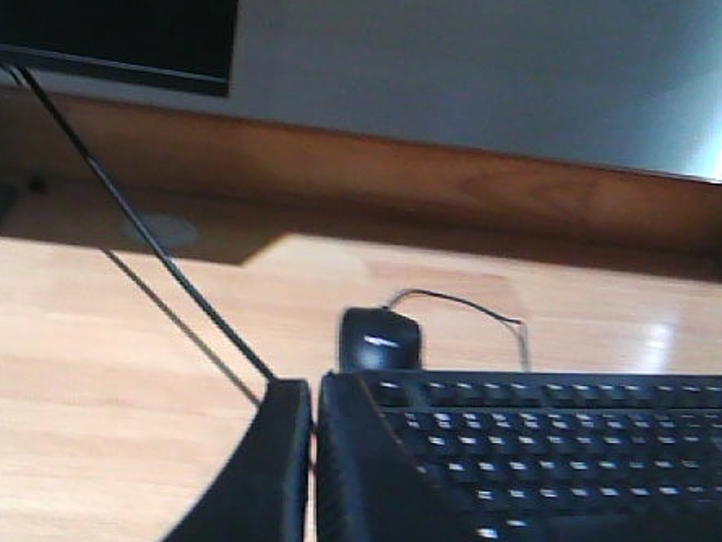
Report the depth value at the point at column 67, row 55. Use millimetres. 545 mm or so.
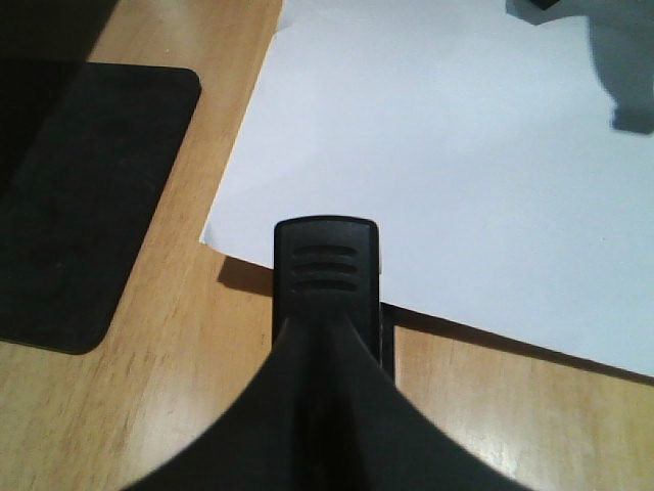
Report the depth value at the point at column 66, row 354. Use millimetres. 245 mm or so.
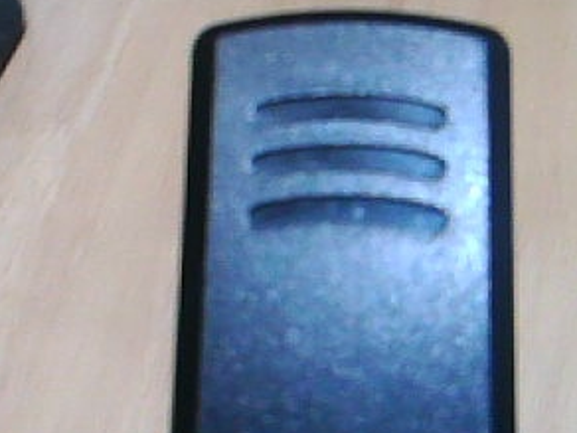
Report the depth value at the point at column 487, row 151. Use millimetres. 94 mm or so.
